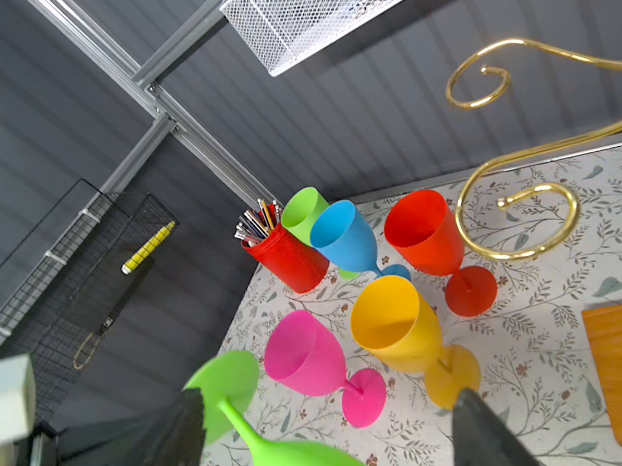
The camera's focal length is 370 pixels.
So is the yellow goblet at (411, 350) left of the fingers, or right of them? right
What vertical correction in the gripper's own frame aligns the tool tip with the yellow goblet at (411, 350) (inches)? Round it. down 8 in
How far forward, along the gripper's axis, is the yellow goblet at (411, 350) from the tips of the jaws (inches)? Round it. 8 in
